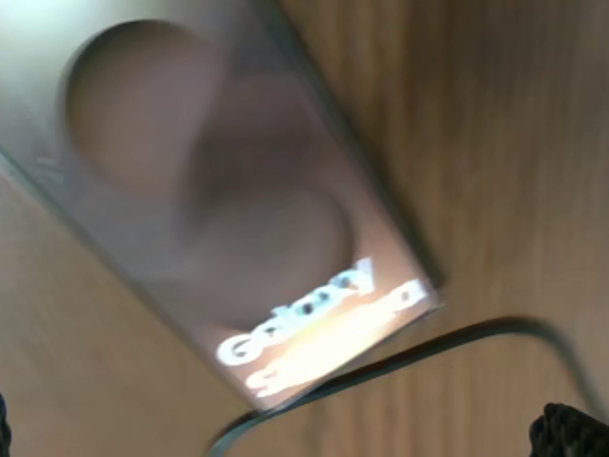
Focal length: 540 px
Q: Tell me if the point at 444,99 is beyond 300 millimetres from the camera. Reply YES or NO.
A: NO
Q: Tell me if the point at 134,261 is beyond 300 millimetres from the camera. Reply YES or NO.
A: NO
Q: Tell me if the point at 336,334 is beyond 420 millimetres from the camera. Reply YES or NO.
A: NO
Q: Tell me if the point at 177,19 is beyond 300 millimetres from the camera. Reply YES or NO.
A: NO
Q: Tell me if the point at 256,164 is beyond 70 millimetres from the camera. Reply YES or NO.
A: YES
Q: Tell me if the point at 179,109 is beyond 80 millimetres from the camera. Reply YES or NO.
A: YES
